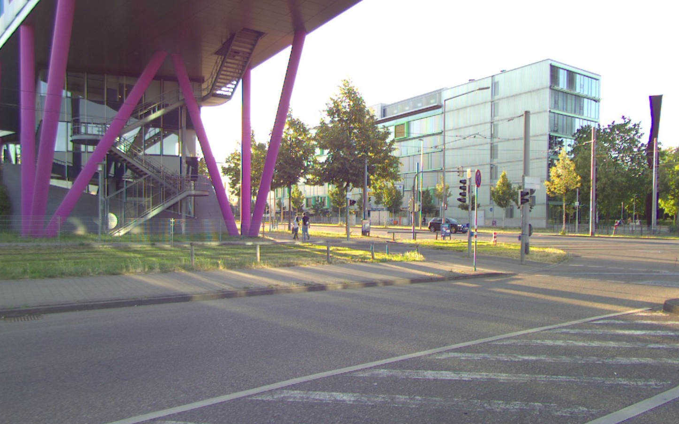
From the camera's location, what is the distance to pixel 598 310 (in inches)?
319

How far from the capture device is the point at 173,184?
32.7 metres

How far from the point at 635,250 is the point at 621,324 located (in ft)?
58.1

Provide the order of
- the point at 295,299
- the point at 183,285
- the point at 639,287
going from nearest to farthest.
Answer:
the point at 295,299
the point at 183,285
the point at 639,287

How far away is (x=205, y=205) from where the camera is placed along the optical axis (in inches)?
1478

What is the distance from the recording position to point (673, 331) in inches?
263

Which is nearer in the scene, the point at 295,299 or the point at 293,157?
the point at 295,299

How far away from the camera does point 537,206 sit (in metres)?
78.3

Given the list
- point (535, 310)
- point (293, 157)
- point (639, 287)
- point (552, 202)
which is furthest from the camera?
point (552, 202)

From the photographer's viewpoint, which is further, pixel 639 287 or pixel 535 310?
pixel 639 287

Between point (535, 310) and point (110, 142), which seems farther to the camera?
point (110, 142)

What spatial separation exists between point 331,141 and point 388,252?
67.2ft

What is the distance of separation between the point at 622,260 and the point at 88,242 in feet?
74.4

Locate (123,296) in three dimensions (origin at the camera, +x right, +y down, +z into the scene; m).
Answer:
(-4.10, 1.55, 8.41)

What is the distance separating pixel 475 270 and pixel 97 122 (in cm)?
2626

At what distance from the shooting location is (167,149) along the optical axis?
41.4 m

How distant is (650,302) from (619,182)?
63.7m

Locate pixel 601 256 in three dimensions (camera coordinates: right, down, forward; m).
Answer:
(10.83, 1.79, 20.10)

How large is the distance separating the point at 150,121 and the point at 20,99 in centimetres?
1027

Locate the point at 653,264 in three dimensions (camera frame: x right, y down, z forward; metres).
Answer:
(11.04, 1.78, 17.22)

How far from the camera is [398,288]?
10.6 metres

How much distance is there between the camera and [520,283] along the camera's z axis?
11.9m

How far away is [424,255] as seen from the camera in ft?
64.4
